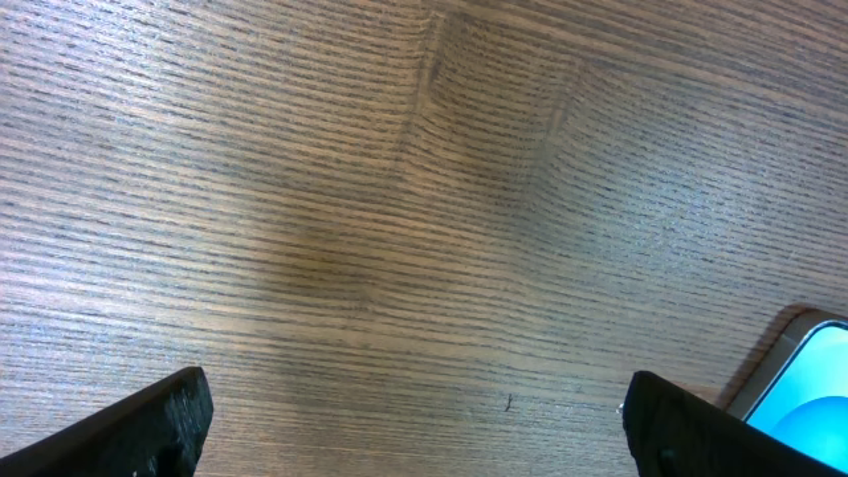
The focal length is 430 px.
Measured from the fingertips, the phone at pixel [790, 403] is 15.0 cm away.
